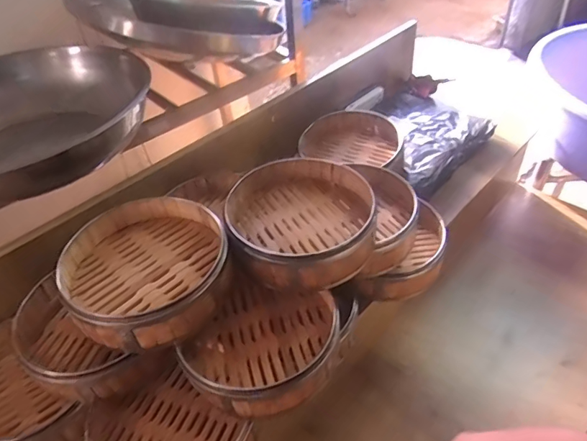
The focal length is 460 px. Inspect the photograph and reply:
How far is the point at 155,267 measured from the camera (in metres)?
0.62

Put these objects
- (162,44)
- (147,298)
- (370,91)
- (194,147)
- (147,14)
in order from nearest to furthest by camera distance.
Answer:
1. (147,298)
2. (194,147)
3. (162,44)
4. (147,14)
5. (370,91)

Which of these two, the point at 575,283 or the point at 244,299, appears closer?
the point at 244,299

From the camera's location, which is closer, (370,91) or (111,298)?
(111,298)

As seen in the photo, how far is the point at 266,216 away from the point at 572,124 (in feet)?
2.61

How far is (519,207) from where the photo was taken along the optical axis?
121.0 centimetres

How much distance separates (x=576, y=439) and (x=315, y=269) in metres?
0.32

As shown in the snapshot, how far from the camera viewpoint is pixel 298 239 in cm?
64.5

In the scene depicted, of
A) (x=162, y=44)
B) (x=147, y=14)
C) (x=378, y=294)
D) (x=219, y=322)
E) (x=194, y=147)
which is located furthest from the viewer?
(x=147, y=14)

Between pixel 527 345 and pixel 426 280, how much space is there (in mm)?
323

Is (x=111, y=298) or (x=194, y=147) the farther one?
(x=194, y=147)

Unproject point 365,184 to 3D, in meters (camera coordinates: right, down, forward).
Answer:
(0.110, -0.055, 0.702)

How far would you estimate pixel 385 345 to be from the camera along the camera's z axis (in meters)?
0.93

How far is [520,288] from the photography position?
1036 millimetres

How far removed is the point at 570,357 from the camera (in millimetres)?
897

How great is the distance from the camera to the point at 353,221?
26.63 inches

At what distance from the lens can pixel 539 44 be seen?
163.0 cm

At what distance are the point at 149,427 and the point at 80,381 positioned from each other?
0.11m

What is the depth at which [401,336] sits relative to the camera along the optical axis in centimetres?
95.4

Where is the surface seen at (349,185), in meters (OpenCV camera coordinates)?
(0.090, -0.056, 0.728)

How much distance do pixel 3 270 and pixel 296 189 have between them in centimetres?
46.5

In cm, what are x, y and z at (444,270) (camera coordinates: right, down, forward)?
(35.0, 11.6, 105.4)

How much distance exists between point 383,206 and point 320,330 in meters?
0.28
